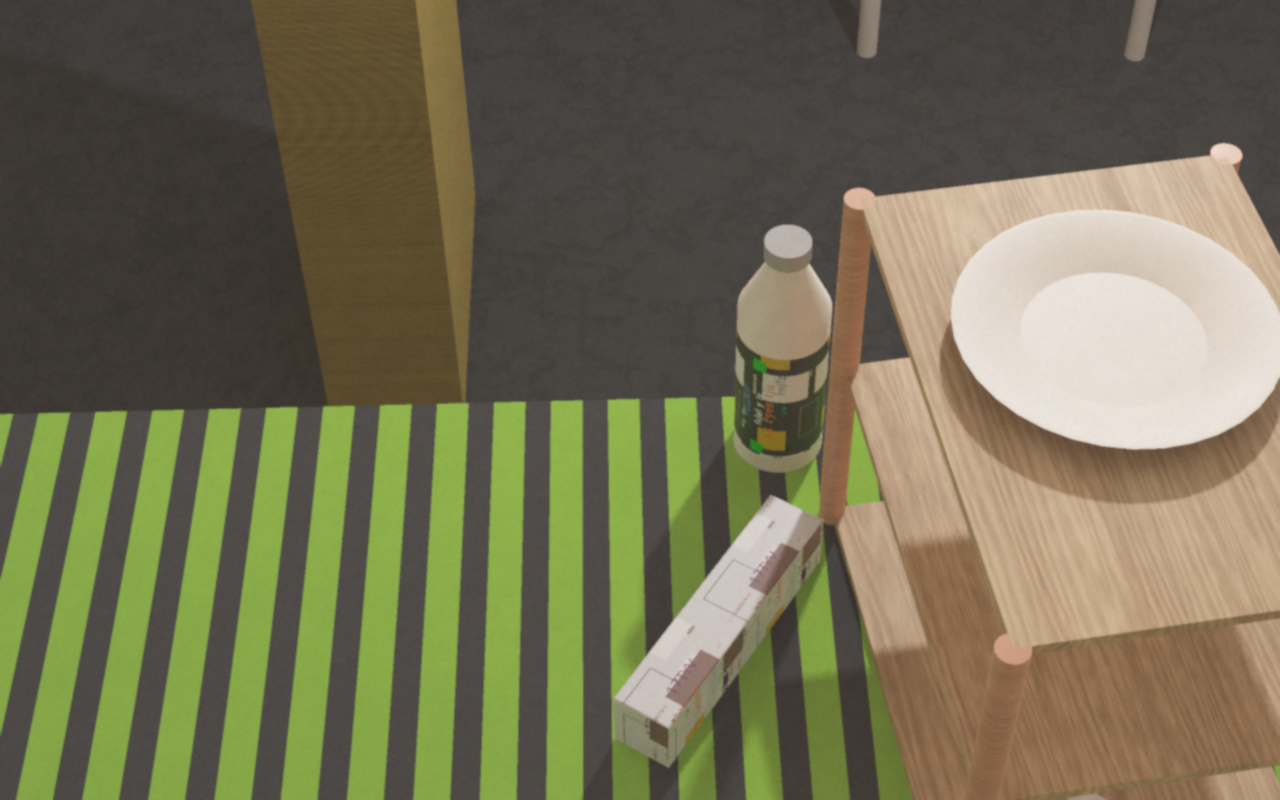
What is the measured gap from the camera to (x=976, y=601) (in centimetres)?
117.2

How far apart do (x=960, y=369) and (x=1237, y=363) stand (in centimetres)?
14.3

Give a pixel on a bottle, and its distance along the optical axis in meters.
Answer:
[782,356], 1.341 meters

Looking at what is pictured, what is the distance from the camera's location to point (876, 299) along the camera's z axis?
104.15 inches

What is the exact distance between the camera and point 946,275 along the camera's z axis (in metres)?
1.145

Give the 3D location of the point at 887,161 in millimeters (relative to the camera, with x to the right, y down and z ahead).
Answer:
(335, -323, 2818)

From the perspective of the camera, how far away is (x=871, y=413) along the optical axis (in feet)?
4.153

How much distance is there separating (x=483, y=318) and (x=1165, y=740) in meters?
1.622

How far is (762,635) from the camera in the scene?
1.331 metres

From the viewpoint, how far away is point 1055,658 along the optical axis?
3.758 feet

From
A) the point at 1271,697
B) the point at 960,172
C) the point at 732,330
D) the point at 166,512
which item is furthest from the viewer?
the point at 960,172

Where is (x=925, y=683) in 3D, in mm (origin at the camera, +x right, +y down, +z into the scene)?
(179, 178, 1304)

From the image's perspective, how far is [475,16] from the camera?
119.63 inches

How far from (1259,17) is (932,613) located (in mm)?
2097

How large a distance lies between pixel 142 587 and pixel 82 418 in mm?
162

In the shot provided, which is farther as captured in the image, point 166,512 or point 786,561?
point 166,512

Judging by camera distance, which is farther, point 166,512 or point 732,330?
point 732,330

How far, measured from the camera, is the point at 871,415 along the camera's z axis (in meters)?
1.265
